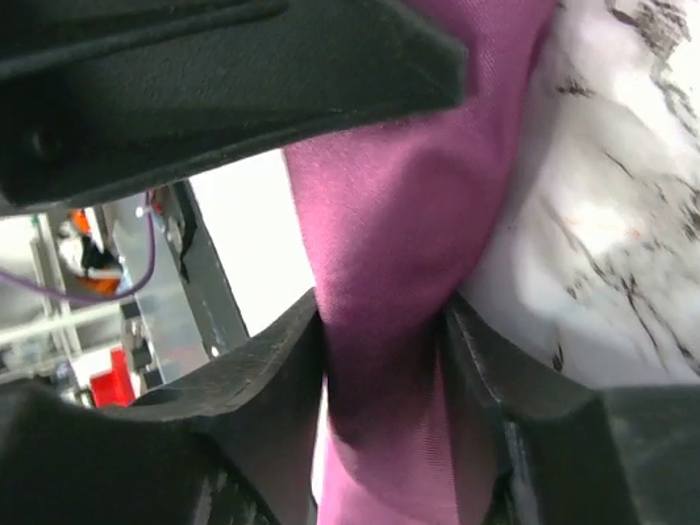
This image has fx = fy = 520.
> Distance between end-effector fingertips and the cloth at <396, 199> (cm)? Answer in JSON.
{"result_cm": 5}
